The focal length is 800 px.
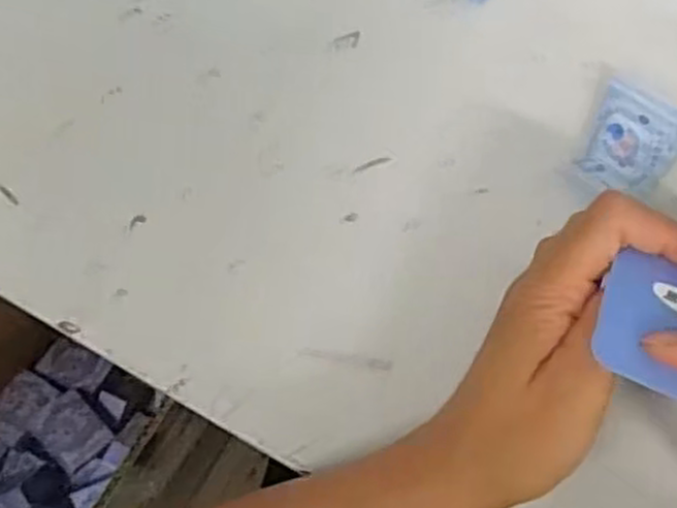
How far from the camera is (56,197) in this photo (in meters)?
0.388

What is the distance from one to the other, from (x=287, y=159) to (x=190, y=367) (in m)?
0.104

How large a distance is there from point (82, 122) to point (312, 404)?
17.1 cm

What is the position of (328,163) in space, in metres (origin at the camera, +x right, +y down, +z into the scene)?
(-0.003, -0.042, 0.374)

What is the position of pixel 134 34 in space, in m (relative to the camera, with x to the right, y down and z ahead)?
(-0.096, -0.106, 0.395)

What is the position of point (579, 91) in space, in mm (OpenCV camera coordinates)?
(112, -75, 360)

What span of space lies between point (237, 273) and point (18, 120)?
0.129 m

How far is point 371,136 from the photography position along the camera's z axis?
374 mm

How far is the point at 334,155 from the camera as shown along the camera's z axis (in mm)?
374

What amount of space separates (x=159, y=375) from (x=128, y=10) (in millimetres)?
175

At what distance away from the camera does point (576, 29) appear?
14.39 inches

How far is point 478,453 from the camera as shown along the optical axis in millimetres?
273

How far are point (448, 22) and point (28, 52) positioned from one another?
0.661 ft

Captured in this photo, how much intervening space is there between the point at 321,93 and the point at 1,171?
0.154 metres

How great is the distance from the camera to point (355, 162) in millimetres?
373

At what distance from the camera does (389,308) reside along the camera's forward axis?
0.358 metres

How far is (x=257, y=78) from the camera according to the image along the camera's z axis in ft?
1.251

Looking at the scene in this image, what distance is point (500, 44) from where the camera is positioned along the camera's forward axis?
369 millimetres
